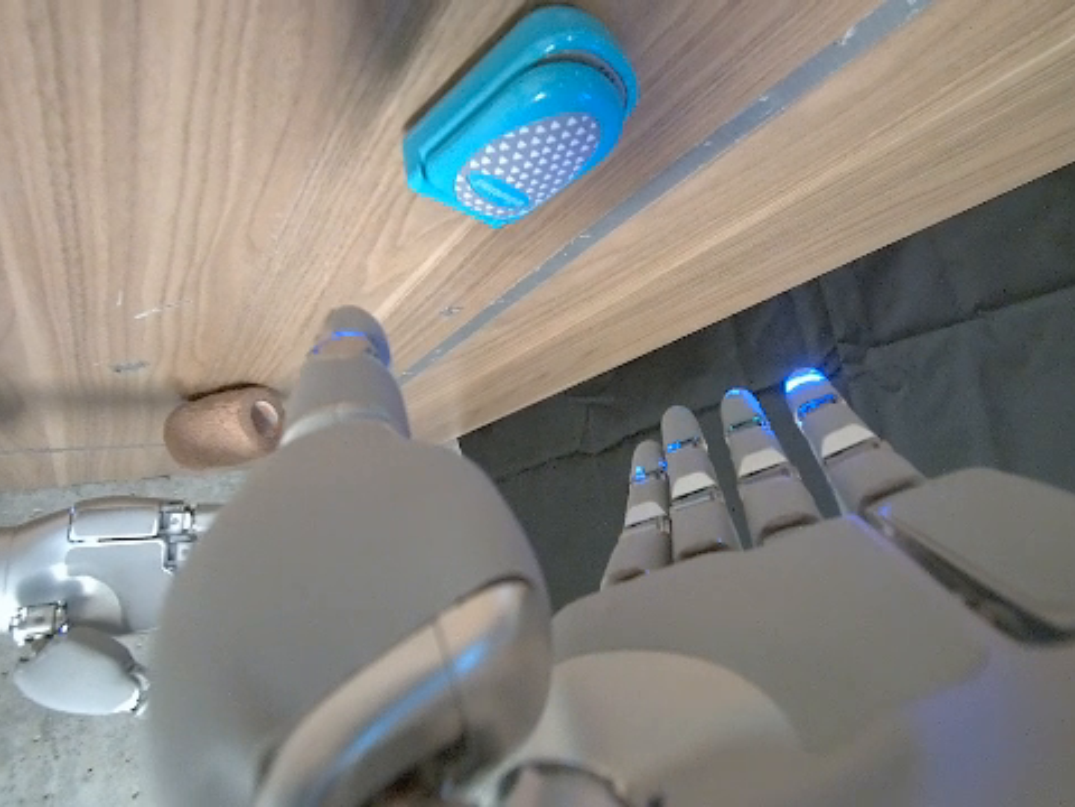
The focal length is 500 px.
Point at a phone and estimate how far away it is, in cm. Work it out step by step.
Position in the image: (516, 117)
Endpoints: (444, 204), (614, 38)
Apparent size = sqrt((614 - 444)^2 + (204 - 38)^2) = 238 px
Actual size ≈ 8.2 cm
Depth = focal length * actual size / apparent size = 500 * 8.2 / 238 = 17.2 cm
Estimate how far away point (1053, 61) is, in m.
0.24
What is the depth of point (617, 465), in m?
0.79
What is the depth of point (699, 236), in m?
0.34
